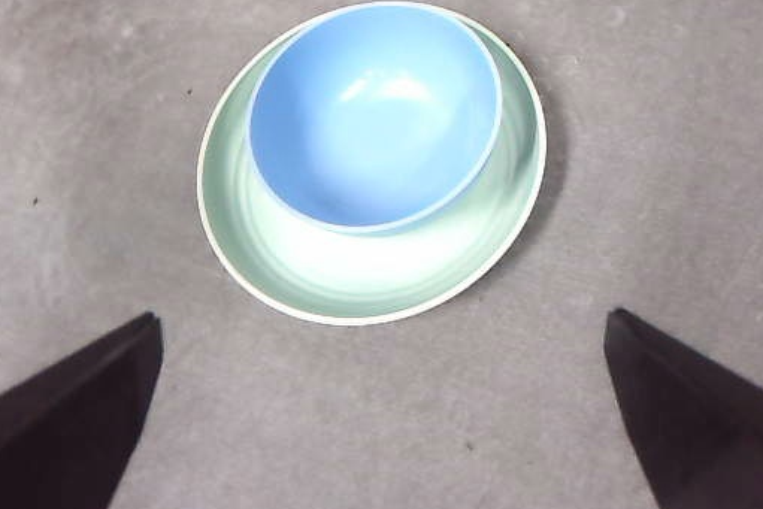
fingertips → the bowl at (377,117) (cm): 29
Euclidean distance to the plate at (380,254) from fingertips (cm): 25
